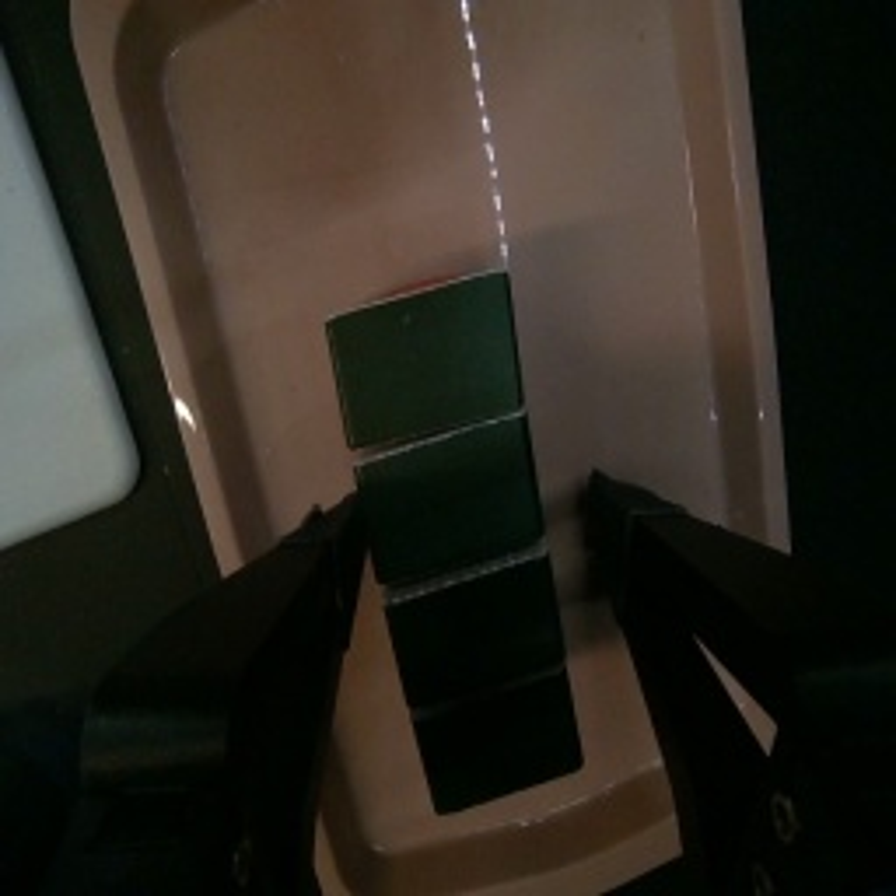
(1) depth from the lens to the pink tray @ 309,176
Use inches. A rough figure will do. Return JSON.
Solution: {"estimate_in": 5}
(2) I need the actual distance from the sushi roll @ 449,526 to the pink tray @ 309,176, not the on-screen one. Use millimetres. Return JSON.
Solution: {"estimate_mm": 76}
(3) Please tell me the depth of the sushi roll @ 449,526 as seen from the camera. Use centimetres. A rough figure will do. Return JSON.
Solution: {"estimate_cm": 12}
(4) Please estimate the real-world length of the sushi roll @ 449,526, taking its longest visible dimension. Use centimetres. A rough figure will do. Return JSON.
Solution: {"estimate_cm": 4}
